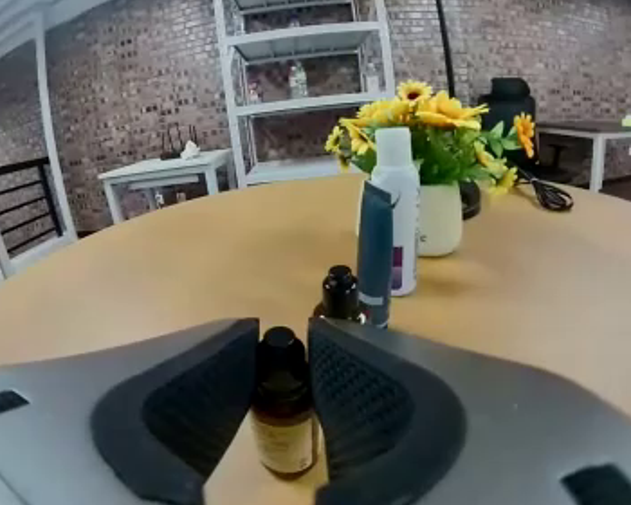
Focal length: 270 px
How far does the camera sit from pixel (500, 15)?
1: 268 cm
2: 64 cm
3: 103 cm
4: 166 cm
4

distance camera the teal tube at (377, 242)
1: 2 cm
2: 16 cm
3: 8 cm
4: 4 cm
2

How much distance separates the camera from the white bottle at (401, 201)?
1: 76 cm
2: 21 cm
3: 40 cm
4: 144 cm
2

For this image, determine the depth of the small amber dropper bottle at (283, 412).
1: 12 cm
2: 6 cm
1

Compared with pixel (258, 228), is pixel (498, 26) farther from the camera?
1: No
2: Yes
2

For my depth test, please say which of pixel (110, 42) and pixel (368, 24) is the farther object.
1: pixel (368, 24)
2: pixel (110, 42)
2

I'm wondering how far the white bottle at (401, 201) is from the teal tube at (377, 242).
1: 4 cm
2: 6 cm
2

